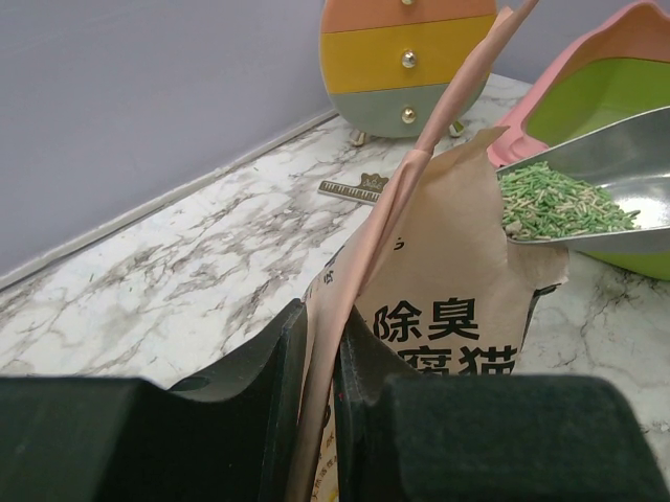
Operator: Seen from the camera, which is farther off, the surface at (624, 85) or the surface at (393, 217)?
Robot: surface at (624, 85)
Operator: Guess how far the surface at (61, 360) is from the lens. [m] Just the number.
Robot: 0.428
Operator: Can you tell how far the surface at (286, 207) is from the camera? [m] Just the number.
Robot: 0.561
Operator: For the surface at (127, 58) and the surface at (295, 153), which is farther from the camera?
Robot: surface at (295, 153)
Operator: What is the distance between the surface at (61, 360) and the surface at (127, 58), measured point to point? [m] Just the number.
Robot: 0.366
